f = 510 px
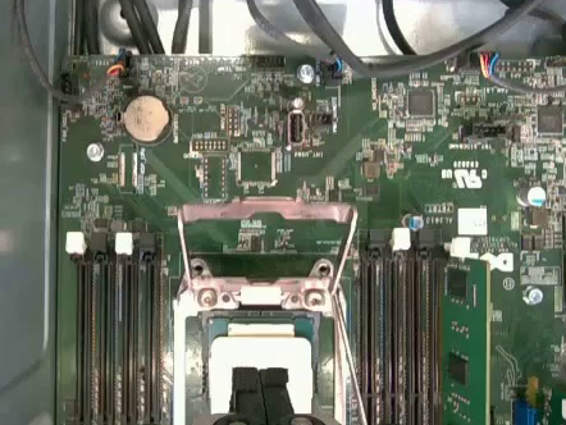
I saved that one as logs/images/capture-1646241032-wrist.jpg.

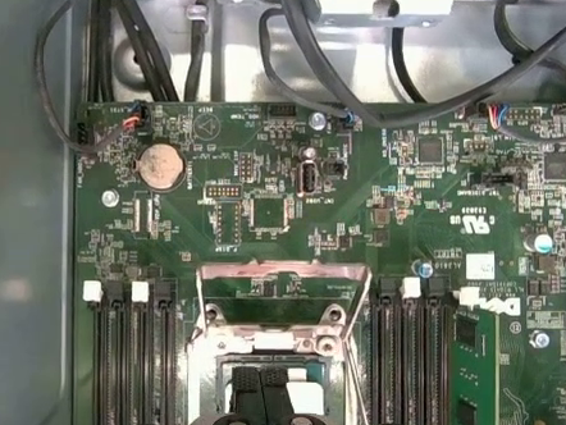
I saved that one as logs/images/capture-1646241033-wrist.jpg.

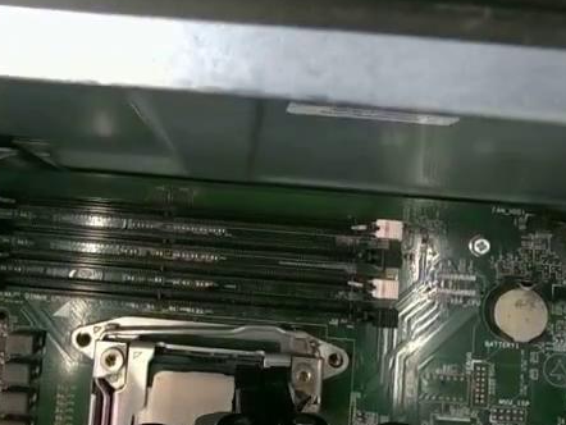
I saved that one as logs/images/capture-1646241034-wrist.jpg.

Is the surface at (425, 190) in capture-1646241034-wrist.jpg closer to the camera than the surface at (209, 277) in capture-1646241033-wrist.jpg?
Yes
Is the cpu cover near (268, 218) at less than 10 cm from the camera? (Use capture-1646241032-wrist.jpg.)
No
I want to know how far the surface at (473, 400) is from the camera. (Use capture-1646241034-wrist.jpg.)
19.9 cm
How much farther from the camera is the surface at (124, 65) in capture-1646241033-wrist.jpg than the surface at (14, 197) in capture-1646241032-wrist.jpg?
6.0 cm
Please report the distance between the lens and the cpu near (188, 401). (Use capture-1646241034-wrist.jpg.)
18.0 cm
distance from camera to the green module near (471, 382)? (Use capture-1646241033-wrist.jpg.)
21.9 cm
